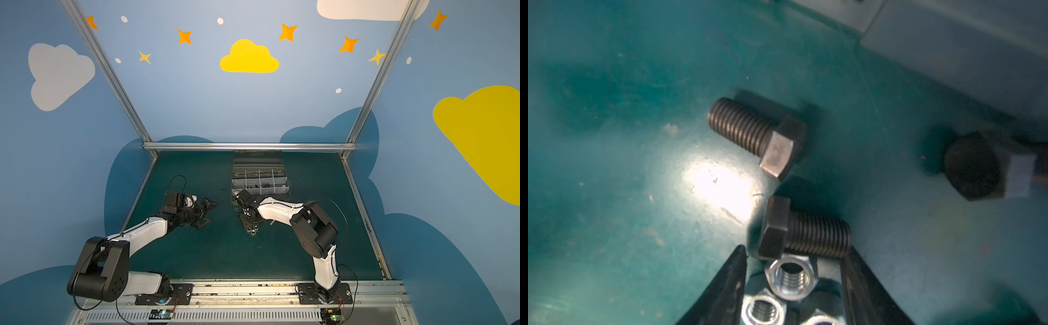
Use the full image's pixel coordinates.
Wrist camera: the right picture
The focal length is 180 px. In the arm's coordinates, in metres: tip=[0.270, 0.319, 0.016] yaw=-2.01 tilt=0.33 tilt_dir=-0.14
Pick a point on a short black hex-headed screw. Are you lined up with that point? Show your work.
Short black hex-headed screw: at (804, 229)
Where the gripper would land: (796, 260)
Error right in the image ≈ 0.004 m
Error up in the image ≈ 0.024 m
Image right, in the arm's axes = (cos(yaw), sin(yaw)) = (cos(-2.01), sin(-2.01)) = (-0.425, -0.905)
Image up, in the arm's axes = (-sin(yaw), cos(yaw)) = (0.905, -0.425)
Move = error right · image right + error up · image up = 0.004 · (-0.425, -0.905) + 0.024 · (0.905, -0.425) = (0.020, -0.014) m
Target = tip + move = (0.270, 0.319) + (0.020, -0.014) = (0.290, 0.305) m
Length of the move = √(0.020² + (-0.014)²) = 0.024 m
Lined up (within 0.02 m)? 0.024 ≥ 0.02, so no
